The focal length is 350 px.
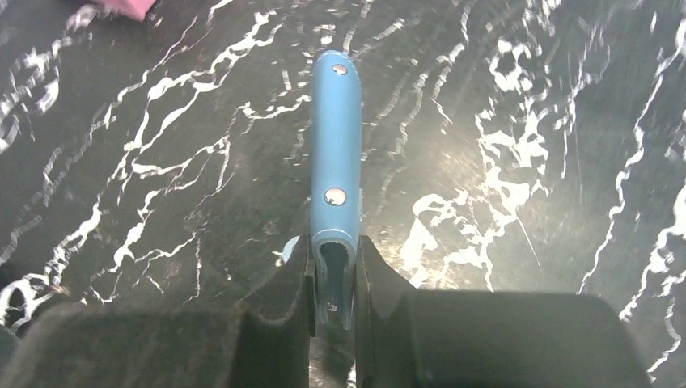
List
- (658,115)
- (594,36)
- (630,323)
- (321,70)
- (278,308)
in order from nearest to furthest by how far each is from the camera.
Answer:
(278,308), (321,70), (630,323), (658,115), (594,36)

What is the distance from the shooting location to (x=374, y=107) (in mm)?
246

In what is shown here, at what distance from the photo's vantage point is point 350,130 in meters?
0.135

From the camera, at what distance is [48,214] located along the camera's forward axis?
0.240 meters

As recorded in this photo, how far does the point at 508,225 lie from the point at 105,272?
25.8 cm

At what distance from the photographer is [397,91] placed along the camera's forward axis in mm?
249

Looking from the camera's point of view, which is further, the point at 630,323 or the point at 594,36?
the point at 594,36

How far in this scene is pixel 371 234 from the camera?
0.221 metres

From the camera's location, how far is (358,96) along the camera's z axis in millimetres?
150

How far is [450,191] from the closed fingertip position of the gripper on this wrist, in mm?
106

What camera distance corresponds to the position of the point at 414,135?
238mm

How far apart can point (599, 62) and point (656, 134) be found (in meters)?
0.062

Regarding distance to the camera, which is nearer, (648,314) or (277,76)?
(648,314)

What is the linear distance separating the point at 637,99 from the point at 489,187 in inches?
4.82

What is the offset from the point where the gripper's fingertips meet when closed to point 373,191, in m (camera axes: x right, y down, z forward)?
(0.021, -0.023, 0.079)

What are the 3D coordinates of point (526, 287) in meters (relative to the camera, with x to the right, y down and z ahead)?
(0.108, 0.053, 0.205)

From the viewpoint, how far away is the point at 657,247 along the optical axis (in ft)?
0.678

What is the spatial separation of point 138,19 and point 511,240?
1.078 feet

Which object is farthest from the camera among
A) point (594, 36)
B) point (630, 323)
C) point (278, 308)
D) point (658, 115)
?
point (594, 36)

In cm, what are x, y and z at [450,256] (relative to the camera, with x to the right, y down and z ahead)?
(6.5, 3.6, 21.3)

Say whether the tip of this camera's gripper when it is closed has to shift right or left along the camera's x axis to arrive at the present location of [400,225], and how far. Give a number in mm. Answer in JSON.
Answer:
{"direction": "right", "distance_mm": 38}

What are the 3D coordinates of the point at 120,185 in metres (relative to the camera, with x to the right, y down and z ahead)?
(-0.156, -0.008, 0.242)

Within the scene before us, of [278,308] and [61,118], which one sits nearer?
[278,308]

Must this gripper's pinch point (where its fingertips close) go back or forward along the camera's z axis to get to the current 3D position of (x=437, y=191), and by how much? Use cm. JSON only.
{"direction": "forward", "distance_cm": 7.7}

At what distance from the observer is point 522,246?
0.212 metres

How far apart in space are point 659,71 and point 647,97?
0.023 meters

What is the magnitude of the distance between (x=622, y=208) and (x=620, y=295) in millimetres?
53
